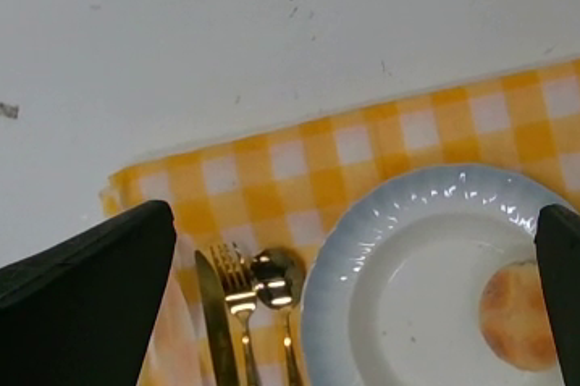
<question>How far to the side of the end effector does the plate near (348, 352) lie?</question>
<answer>left: 13 millimetres</answer>
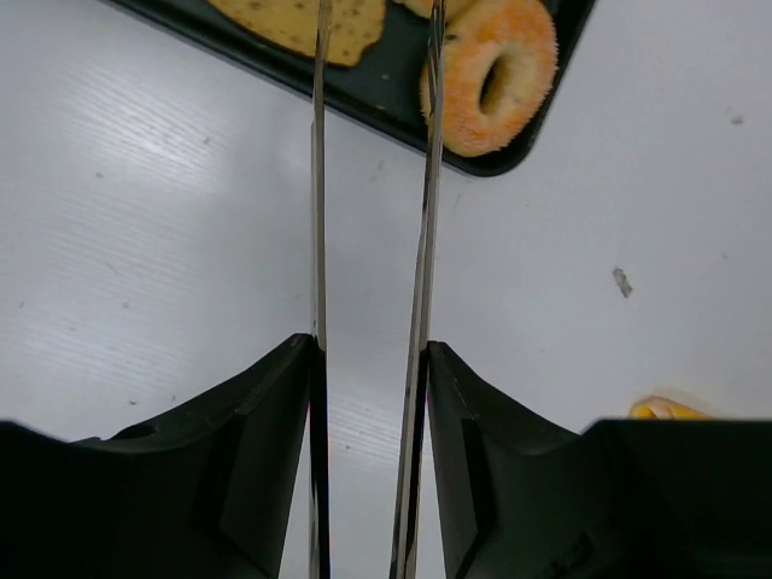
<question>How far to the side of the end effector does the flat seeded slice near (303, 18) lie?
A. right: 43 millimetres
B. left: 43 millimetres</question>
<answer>B</answer>
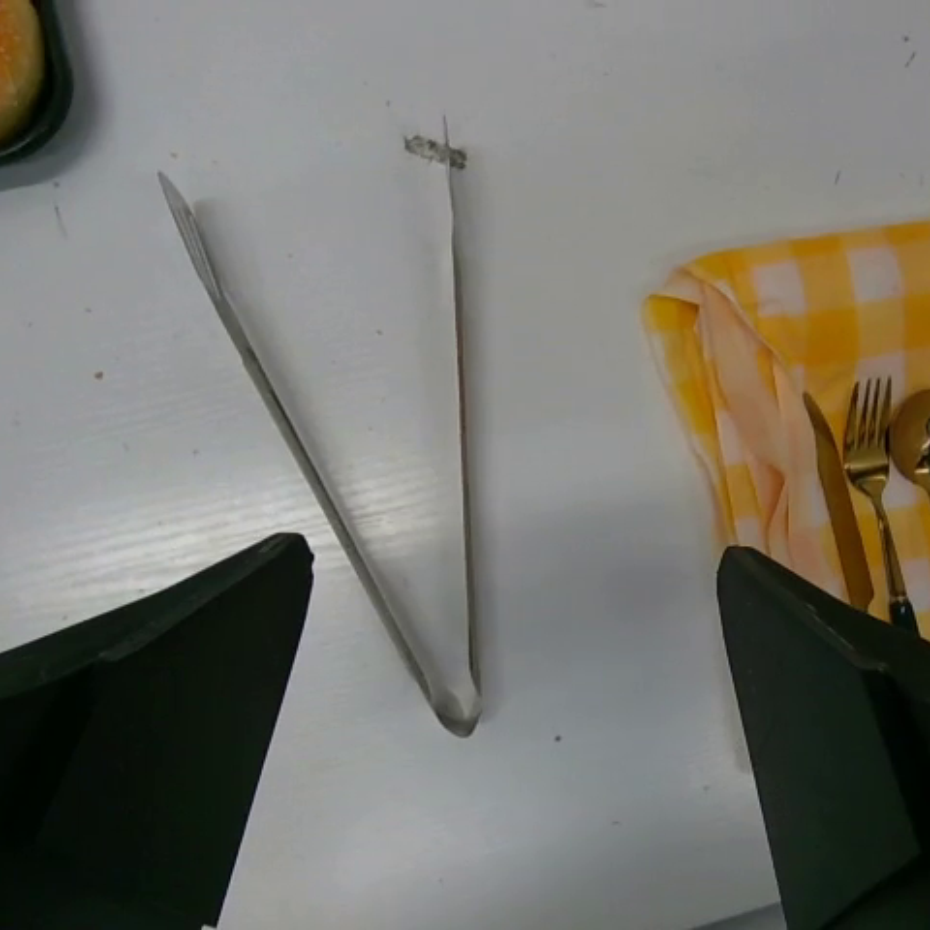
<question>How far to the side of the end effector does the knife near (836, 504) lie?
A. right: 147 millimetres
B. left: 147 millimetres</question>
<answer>A</answer>
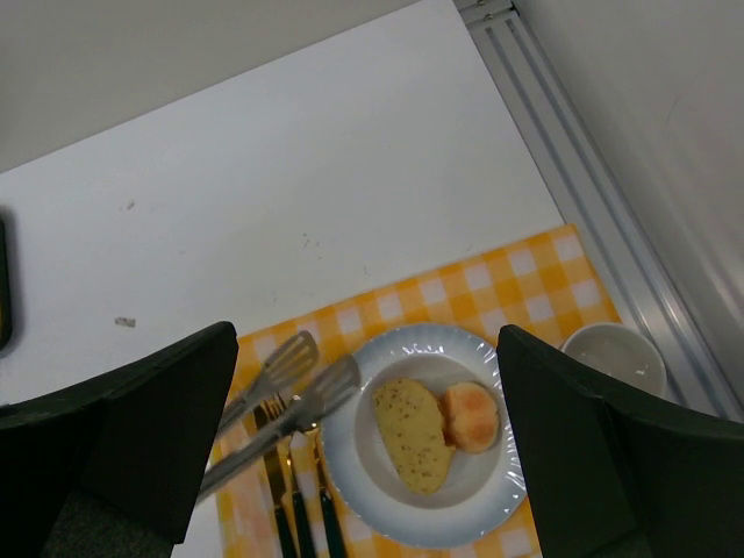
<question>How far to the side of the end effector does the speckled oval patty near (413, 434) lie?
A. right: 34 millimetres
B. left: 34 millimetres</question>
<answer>A</answer>
